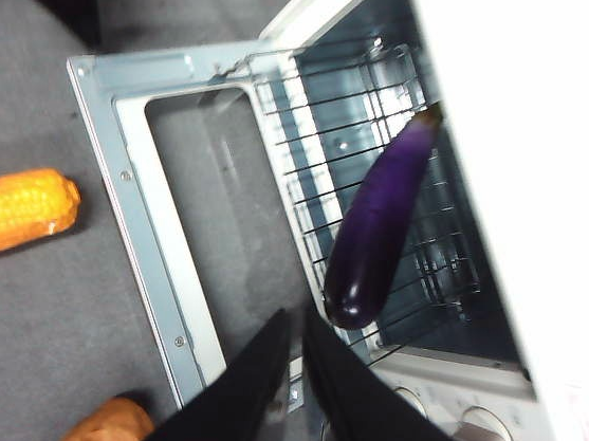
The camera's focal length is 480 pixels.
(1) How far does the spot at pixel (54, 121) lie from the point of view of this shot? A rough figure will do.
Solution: 0.35m.
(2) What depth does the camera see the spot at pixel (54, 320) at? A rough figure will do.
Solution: 0.33m.
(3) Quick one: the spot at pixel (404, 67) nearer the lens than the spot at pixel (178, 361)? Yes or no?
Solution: No.
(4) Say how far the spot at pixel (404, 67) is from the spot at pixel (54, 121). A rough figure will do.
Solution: 0.31m.
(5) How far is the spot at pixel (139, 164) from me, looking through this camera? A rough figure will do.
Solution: 0.32m.
